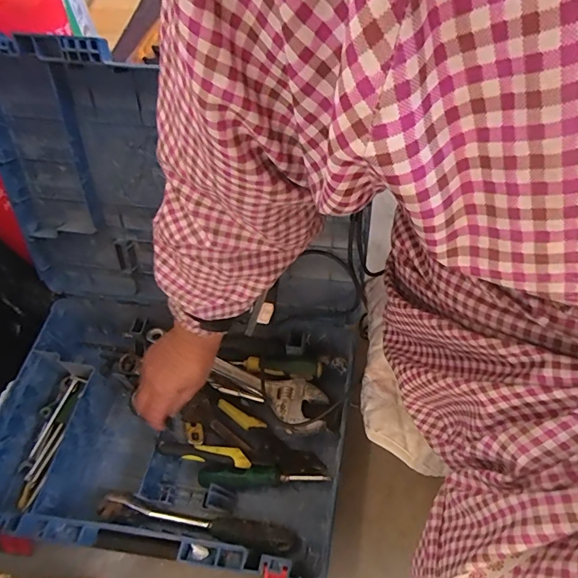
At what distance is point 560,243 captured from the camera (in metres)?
0.150

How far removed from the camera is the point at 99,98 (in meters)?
0.537

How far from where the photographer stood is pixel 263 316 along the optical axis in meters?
0.496

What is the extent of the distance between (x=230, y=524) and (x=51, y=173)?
0.505 metres

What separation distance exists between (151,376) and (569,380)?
0.424 meters

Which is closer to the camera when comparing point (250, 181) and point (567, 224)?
point (567, 224)

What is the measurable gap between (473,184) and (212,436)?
0.555m

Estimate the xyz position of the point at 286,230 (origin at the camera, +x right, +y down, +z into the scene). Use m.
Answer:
(-0.001, -0.042, 0.334)

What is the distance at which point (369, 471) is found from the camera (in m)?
0.567

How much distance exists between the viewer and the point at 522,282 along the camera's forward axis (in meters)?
0.169

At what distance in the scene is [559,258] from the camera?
15.3 cm

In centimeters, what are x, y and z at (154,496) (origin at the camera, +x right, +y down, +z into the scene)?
(-17.8, 27.8, 56.9)

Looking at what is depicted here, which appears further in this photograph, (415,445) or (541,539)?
(415,445)

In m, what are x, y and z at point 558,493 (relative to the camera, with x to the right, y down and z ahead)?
(0.146, 0.111, 0.215)

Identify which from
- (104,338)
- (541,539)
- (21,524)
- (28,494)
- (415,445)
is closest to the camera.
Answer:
(541,539)

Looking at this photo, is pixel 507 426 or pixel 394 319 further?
pixel 394 319

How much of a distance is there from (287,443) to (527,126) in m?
0.545

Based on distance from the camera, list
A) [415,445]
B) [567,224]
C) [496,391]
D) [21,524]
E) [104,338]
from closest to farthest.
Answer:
1. [567,224]
2. [496,391]
3. [415,445]
4. [21,524]
5. [104,338]

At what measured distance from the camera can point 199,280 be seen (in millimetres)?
426

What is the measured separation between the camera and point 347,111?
0.468 feet

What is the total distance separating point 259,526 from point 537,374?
409 millimetres

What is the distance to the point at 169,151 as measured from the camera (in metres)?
0.315

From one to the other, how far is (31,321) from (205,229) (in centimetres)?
43.6
